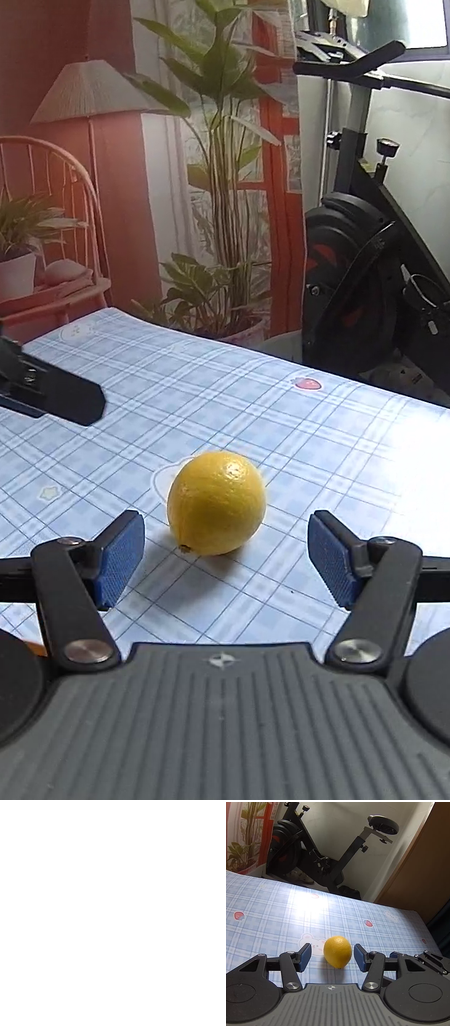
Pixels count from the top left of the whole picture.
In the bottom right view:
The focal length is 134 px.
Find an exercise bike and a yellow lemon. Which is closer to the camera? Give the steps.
Exercise bike: at (334, 873), depth ≈ 92.3 cm
Yellow lemon: at (338, 951), depth ≈ 21.8 cm
Compare the depths: 21.8 < 92.3
Closer to the camera: yellow lemon
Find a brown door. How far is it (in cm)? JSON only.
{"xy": [433, 861], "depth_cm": 41.4}
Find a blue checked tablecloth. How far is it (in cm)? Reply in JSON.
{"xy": [263, 918], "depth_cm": 26.2}
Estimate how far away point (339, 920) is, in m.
0.342
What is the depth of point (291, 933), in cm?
26.5
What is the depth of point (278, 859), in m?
0.937
